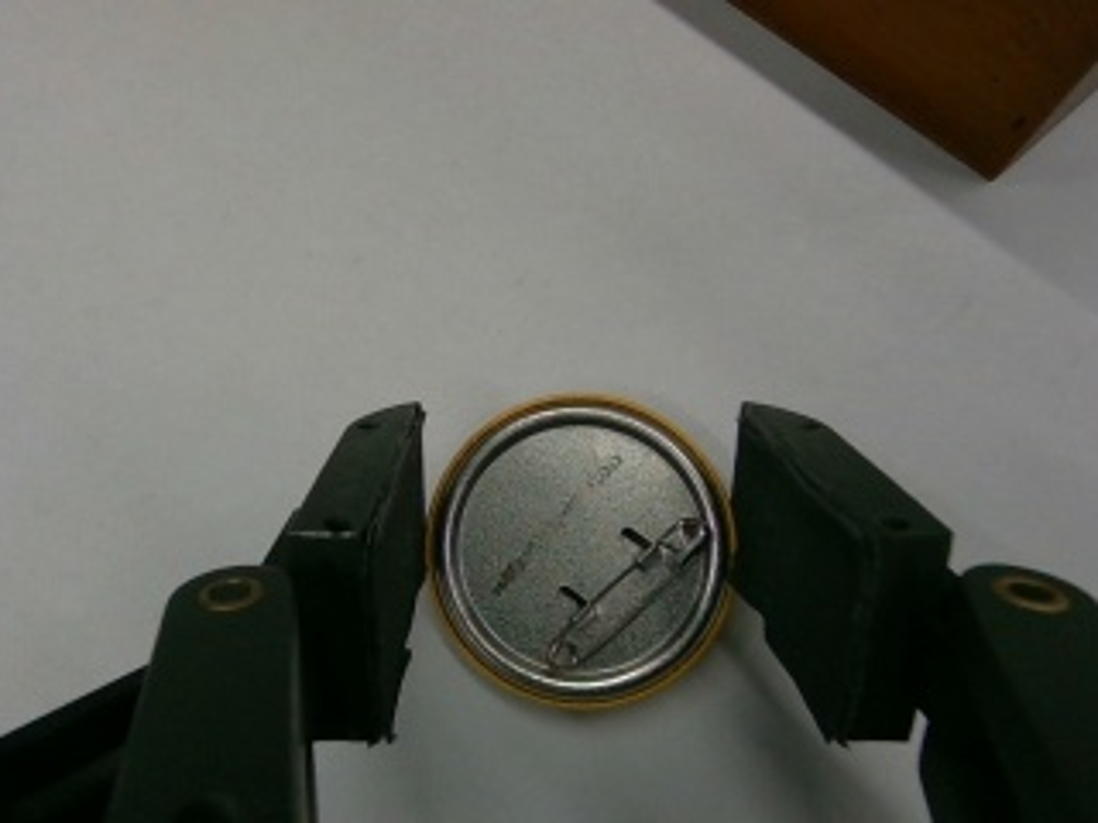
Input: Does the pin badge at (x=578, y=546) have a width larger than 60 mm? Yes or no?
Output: no
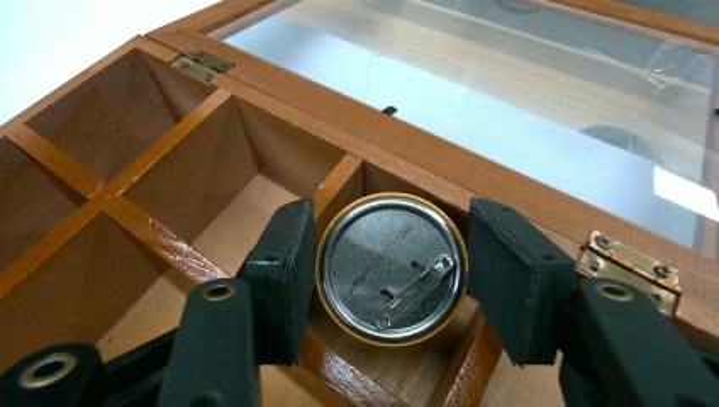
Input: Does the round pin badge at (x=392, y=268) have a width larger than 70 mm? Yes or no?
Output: no
